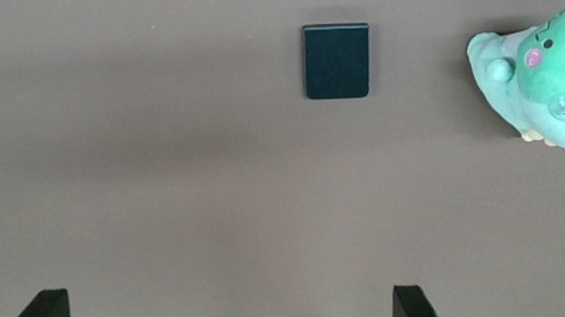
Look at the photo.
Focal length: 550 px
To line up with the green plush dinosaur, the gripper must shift right.
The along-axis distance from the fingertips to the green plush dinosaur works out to 28.9 centimetres.
